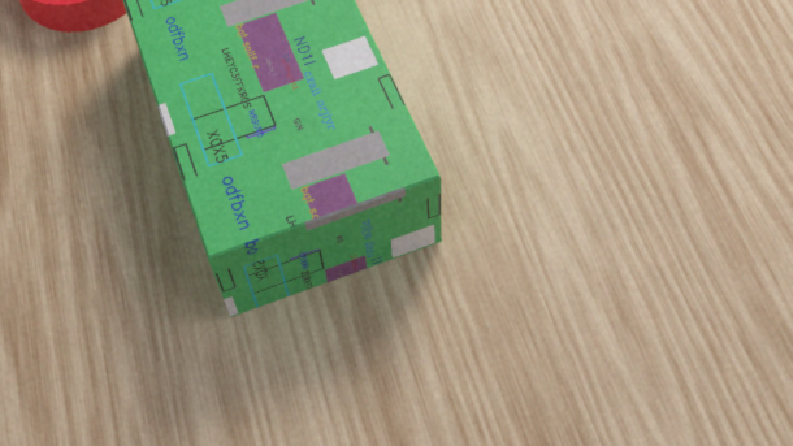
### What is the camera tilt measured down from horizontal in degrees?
61 deg

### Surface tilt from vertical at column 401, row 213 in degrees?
0 deg

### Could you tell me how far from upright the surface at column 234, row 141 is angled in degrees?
90 deg

